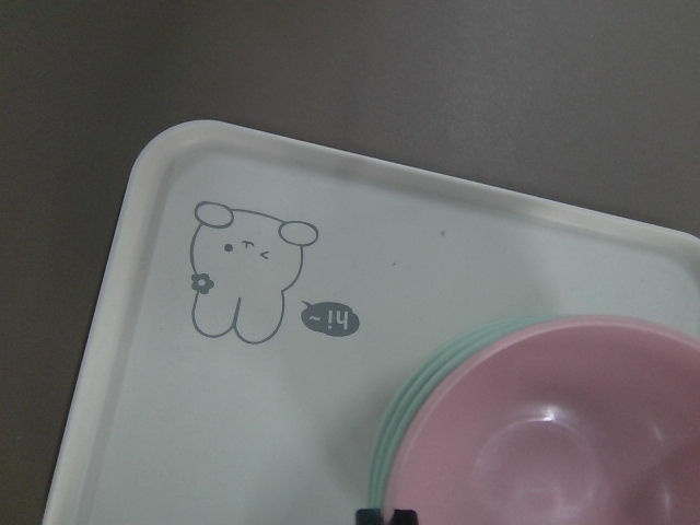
Find out if pixel x=528, y=225 is farther than 500 millimeters from the camera
Answer: no
Tell me if pixel x=397, y=67 is beyond 200 millimeters from the camera.
Answer: yes
How far is pixel x=51, y=497 from pixel x=385, y=47? Use millimetres. Leave out the unit.
Answer: 259
What distance is pixel x=477, y=436 from the camera at? Use millimetres. Leave out the unit.
Answer: 208
Estimate the true distance between pixel x=477, y=436 and pixel x=397, y=67. Use millimetres. Leave out the unit.
Answer: 182
